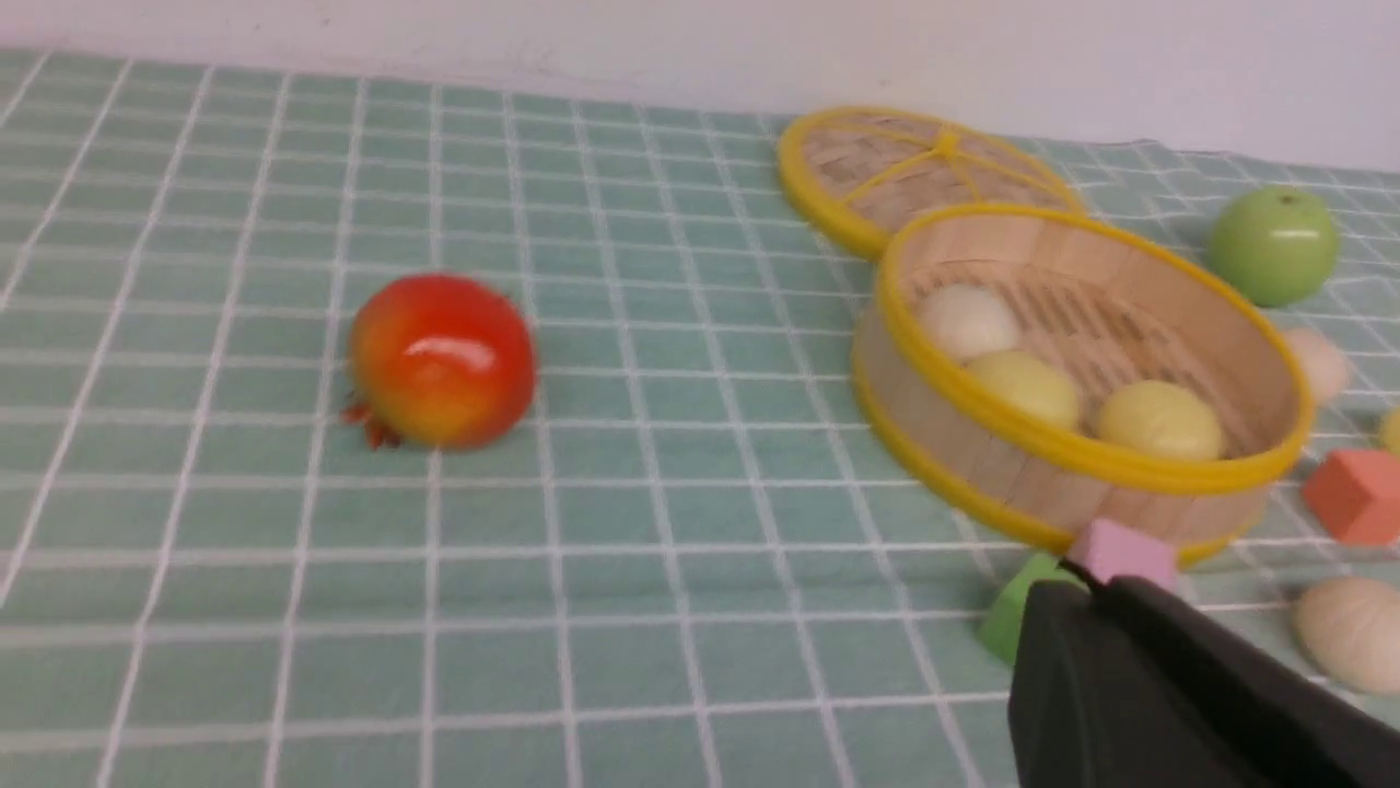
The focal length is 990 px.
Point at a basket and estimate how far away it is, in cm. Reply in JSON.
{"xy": [1130, 319], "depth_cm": 58.5}
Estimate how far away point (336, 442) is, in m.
0.434
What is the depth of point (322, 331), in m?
0.486
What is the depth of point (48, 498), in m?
0.385
